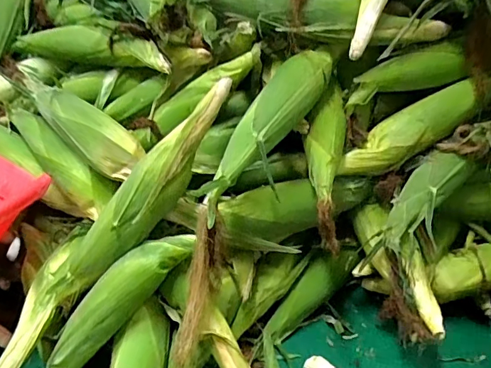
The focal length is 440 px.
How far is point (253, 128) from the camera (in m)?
0.532
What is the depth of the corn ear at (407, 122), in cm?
62.6
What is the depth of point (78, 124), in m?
0.627
